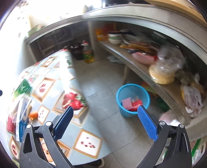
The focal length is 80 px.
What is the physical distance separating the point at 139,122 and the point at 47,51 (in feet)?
6.320

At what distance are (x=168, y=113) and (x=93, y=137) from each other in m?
0.635

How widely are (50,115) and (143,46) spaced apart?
709 mm

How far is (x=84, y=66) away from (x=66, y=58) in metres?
0.703

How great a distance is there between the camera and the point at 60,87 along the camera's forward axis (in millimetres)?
285

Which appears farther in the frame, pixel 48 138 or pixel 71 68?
pixel 71 68

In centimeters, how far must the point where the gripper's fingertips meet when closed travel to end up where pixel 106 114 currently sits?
59.5

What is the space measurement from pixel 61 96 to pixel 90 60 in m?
1.018

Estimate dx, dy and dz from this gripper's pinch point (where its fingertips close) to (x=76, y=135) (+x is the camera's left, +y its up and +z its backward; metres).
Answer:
(0.081, -0.098, -0.039)

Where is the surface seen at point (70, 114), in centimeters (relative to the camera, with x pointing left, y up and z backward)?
(4.9, -4.0, -9.4)

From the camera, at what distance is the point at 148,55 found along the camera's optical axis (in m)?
0.455

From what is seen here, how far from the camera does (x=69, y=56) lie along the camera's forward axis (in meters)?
0.528

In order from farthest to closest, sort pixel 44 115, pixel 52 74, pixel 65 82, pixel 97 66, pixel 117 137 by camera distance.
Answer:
pixel 97 66 > pixel 117 137 > pixel 52 74 > pixel 65 82 > pixel 44 115

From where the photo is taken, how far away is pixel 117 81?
933 mm

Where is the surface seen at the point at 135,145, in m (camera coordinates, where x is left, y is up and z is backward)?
(-0.235, -0.491, -0.472)

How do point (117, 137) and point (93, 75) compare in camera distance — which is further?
point (93, 75)

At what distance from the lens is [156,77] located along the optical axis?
16.62 inches

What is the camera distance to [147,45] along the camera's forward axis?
56.4 centimetres

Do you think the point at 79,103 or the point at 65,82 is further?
the point at 65,82

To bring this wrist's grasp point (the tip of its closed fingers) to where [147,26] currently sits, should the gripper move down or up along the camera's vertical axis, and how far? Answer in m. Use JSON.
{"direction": "up", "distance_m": 0.308}

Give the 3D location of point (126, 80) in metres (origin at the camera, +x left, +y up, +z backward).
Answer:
(-0.215, 0.041, -0.827)

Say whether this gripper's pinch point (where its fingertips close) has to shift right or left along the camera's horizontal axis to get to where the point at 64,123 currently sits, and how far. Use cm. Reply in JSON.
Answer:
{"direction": "left", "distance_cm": 5.0}

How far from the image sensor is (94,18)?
599 mm

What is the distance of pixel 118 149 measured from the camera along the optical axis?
1.518 ft

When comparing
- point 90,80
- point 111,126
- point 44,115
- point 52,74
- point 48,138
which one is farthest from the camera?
point 90,80

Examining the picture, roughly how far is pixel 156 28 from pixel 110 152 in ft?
1.566

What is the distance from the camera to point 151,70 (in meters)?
0.465
